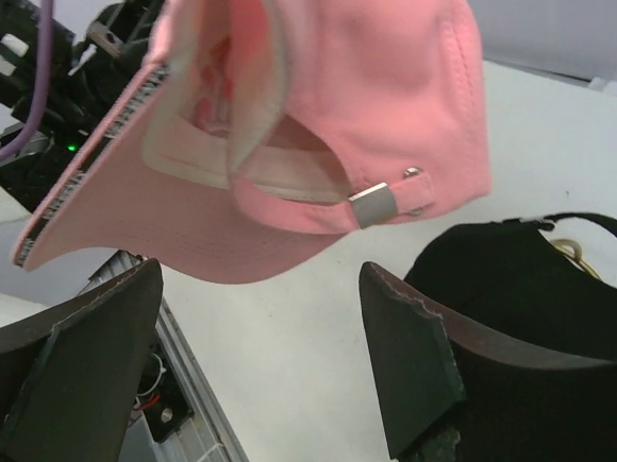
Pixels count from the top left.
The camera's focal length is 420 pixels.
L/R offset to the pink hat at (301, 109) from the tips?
Right by 1.7 centimeters.
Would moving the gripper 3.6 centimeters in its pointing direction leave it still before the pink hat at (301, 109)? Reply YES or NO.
YES.
